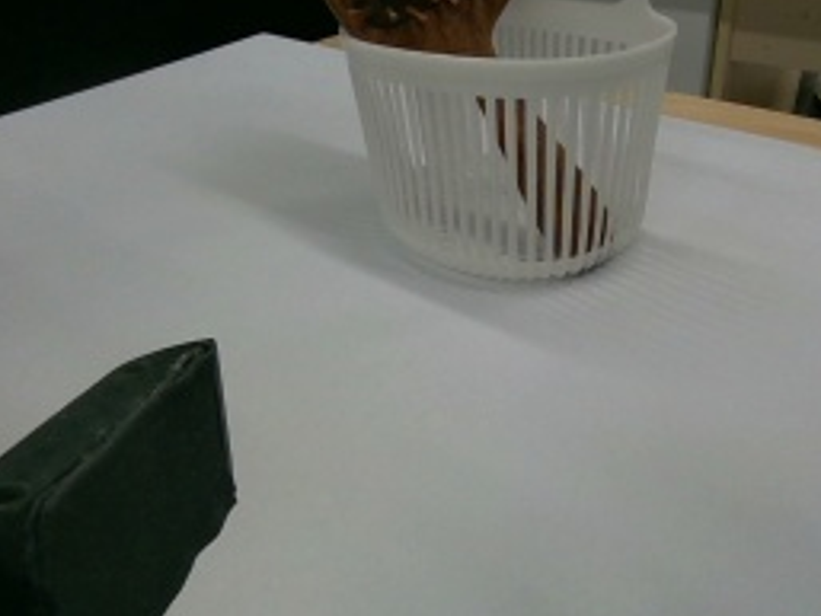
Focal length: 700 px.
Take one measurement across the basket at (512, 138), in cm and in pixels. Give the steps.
True size: about 12.1 cm
Edges: (381, 181), (663, 87)
Apparent size = sqrt((663 - 381)^2 + (181 - 87)^2) = 297 px
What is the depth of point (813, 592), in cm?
17.8
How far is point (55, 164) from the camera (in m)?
0.434
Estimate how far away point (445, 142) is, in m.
0.262
